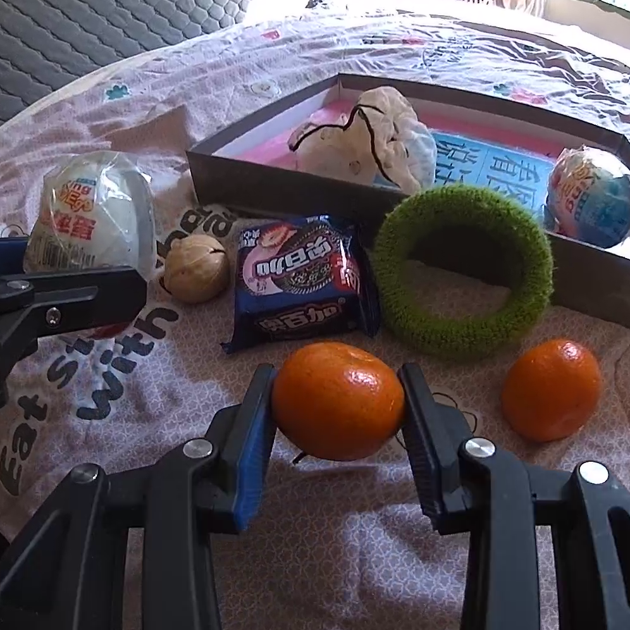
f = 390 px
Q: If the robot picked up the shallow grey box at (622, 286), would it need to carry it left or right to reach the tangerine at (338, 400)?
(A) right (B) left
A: B
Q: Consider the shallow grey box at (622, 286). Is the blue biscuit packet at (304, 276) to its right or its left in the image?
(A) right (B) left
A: B
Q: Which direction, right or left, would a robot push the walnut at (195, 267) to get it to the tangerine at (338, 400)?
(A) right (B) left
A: A
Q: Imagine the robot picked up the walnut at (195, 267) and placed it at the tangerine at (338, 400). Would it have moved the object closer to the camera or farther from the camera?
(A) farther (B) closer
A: B
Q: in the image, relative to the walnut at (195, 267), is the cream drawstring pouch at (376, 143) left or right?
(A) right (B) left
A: A
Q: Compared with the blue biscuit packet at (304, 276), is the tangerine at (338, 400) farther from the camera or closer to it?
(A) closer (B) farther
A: A
